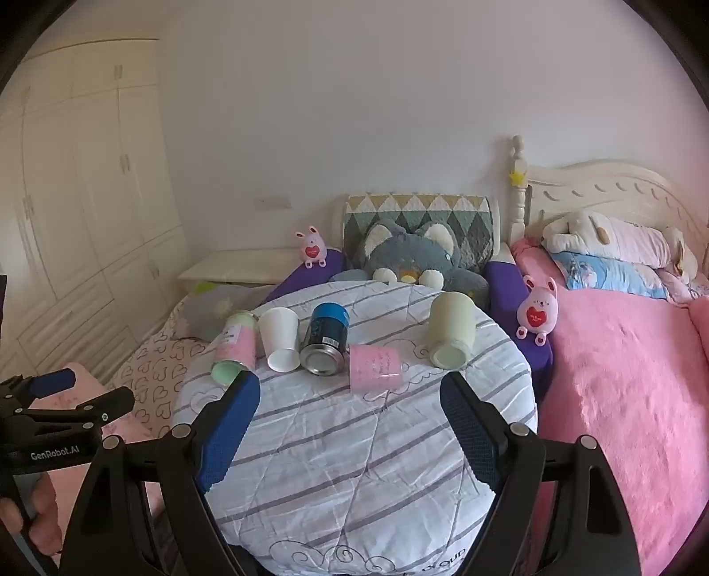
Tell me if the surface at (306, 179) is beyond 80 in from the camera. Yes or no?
no
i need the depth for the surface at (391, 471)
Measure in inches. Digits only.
9.8
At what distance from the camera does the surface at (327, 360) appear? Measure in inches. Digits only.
14.7
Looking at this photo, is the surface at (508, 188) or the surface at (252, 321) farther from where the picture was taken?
surface at (508, 188)
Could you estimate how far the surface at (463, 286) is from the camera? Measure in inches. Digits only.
35.7
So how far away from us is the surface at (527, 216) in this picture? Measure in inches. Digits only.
40.4
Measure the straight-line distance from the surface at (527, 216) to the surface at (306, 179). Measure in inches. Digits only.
44.6
